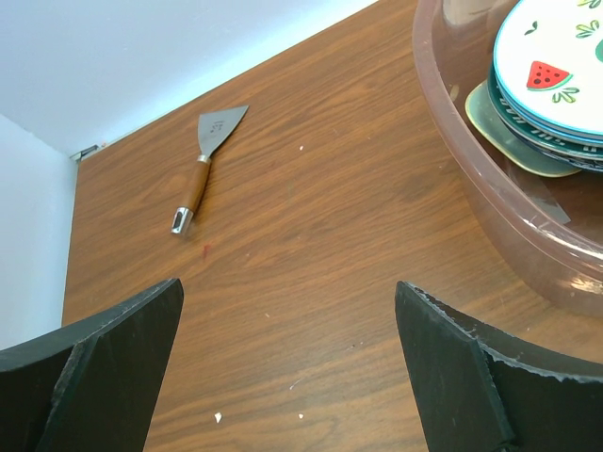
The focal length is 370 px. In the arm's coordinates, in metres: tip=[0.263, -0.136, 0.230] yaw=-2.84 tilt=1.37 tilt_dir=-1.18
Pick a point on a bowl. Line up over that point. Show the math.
Bowl: pixel (543, 223)
Spot straight below the gripper: (386, 368)
Offset right in the image ≈ 0.111 m
Offset up in the image ≈ 0.039 m
Image right, in the arm's axes = (cos(yaw), sin(yaw)) = (cos(-2.84), sin(-2.84)) = (-0.955, -0.297)
Image up, in the arm's axes = (-sin(yaw), cos(yaw)) = (0.297, -0.955)
Move = offset right · image right + offset up · image up = 0.111 · (-0.955, -0.297) + 0.039 · (0.297, -0.955) = (-0.094, -0.070) m
Goal = tip + move = (0.263, -0.136) + (-0.094, -0.070) = (0.169, -0.206) m
Distance to move = √((-0.094)² + (-0.070)²) = 0.117 m
Lined up already (within 0.02 m)? 0.117 ≥ 0.02, so no
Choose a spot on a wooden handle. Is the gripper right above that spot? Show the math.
Wooden handle: pixel (195, 188)
Spot straight below the gripper: (386, 368)
Offset right in the image ≈ -0.224 m
Offset up in the image ≈ 0.233 m
Image right, in the arm's axes = (cos(yaw), sin(yaw)) = (cos(-2.84), sin(-2.84)) = (-0.955, -0.297)
Image up, in the arm's axes = (-sin(yaw), cos(yaw)) = (0.297, -0.955)
Move = offset right · image right + offset up · image up = -0.224 · (-0.955, -0.297) + 0.233 · (0.297, -0.955) = (0.283, -0.156) m
Goal = tip + move = (0.263, -0.136) + (0.283, -0.156) = (0.546, -0.292) m
Distance to move = √(0.283² + (-0.156)²) = 0.323 m
Lined up (within 0.02 m)? 0.323 ≥ 0.02, so no
